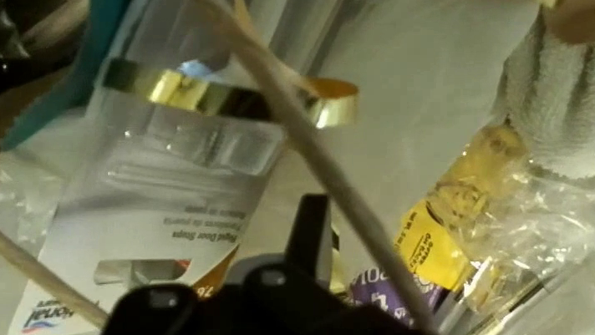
How far away from the viewer does the surface at column 32, row 176 sit (inches)? Round it.
Answer: 6 in
What is the distance between the camera and the surface at column 496, row 42 (inches)? Round it.
Answer: 7 in
Is the surface at column 444, row 307 more remote from the camera than the surface at column 436, row 26? Yes or no?
Answer: Yes
Estimate how far from the lens the surface at column 413, row 58 is. Use inches. Round it.
Answer: 7 in
How far from the camera would you say the surface at column 571, row 75 is (inches)? Round it.
Answer: 8 in
